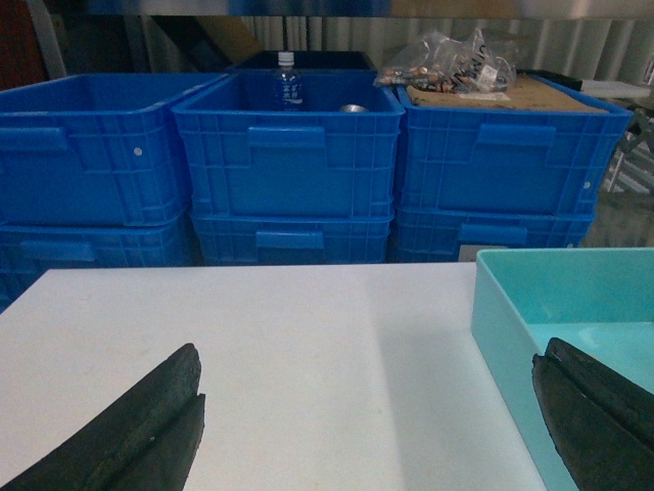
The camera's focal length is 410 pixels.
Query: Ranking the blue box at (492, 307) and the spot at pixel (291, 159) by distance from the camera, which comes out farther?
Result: The spot at pixel (291, 159).
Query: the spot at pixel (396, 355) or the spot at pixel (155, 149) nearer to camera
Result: The spot at pixel (396, 355).
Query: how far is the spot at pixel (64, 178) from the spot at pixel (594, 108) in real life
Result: 768 mm.
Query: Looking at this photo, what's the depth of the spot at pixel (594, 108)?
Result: 625 mm.
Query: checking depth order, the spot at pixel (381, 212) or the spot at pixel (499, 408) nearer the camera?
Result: The spot at pixel (499, 408).
